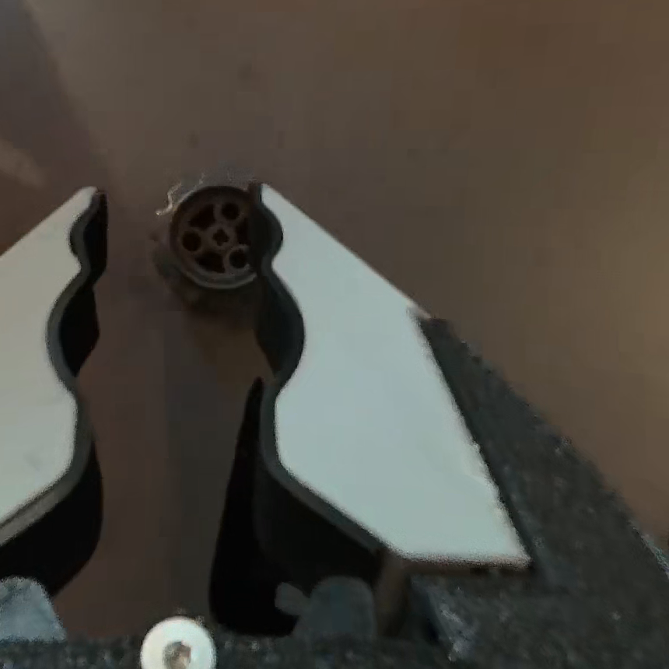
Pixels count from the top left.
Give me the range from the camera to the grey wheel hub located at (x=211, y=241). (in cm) 17.0
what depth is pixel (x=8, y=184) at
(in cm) 17.0
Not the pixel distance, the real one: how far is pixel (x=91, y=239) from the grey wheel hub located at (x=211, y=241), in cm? 6.0
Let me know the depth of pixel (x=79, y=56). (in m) 0.176
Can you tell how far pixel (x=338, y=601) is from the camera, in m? 0.064
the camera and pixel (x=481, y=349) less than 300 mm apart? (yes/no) Yes
